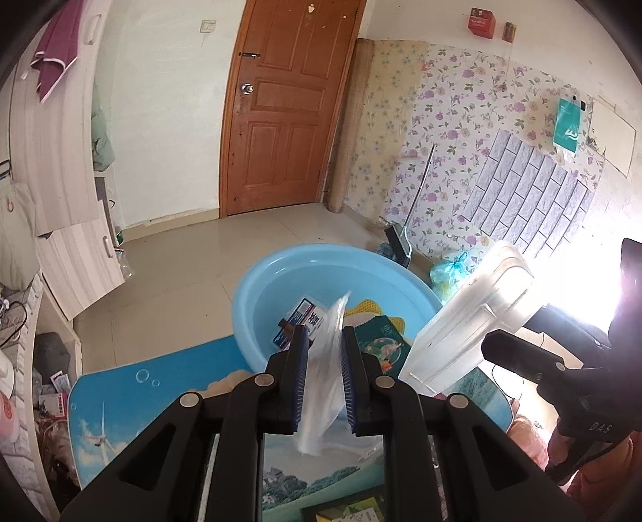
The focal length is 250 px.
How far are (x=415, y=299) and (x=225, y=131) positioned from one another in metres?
1.457

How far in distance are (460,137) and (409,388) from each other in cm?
150.8

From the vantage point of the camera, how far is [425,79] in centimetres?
110.3

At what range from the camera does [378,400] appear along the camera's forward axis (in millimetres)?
72

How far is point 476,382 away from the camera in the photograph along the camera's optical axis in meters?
0.304

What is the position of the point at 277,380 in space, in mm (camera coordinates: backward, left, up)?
(-81, 16, -40)

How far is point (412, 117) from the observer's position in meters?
1.294

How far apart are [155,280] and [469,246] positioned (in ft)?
5.681

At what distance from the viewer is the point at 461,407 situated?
0.198 ft

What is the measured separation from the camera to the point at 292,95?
1.335m

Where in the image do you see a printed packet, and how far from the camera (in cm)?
(309, 317), 29.0 cm

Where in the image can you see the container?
(470,321)

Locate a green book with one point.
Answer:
(381, 341)

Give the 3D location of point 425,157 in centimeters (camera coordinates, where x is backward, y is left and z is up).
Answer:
(-133.0, -64.4, 69.3)

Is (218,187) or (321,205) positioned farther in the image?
(321,205)

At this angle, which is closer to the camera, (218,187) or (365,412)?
(365,412)

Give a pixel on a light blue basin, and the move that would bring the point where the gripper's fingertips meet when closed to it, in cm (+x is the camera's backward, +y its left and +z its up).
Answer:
(257,281), offset (-15.2, 7.6, 2.0)

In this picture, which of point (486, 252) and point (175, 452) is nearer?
point (175, 452)

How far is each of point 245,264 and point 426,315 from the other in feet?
3.683

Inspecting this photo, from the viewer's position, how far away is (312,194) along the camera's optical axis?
200.1 cm

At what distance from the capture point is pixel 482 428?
50 mm
